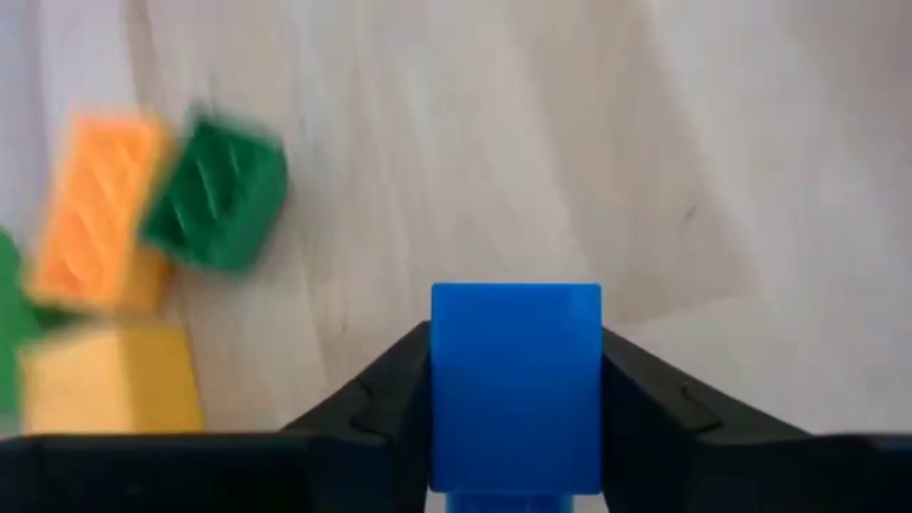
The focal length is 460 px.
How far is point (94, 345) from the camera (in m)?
0.13
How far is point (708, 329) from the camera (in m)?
0.15
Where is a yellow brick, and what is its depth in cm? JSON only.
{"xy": [109, 384], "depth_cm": 13.2}
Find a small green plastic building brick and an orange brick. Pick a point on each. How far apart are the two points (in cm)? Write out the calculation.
Small green plastic building brick: pixel (214, 213), depth ≈ 14.8 cm
Orange brick: pixel (100, 271), depth ≈ 14.6 cm
Offset across the image ≈ 4.0 cm
Depth offset = 14.8 - 14.6 = 0.2 cm
Straight-line distance = sqrt(offset across the image^2 + depth offset^2) = sqrt(4.0^2 + 0.2^2) = 4.0 cm
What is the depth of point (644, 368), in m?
0.08
